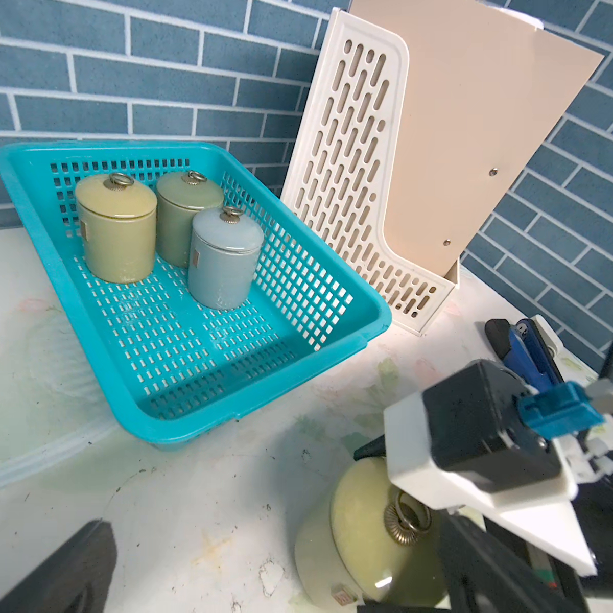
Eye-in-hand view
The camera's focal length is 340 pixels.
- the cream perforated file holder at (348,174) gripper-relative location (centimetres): right: 8.6, up: 5.5 and forward: 38.0
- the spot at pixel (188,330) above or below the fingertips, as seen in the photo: above
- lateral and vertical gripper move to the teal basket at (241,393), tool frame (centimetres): left: 2.4 and down: 5.4
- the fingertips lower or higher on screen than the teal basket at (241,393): lower
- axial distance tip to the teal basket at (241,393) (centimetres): 12.6
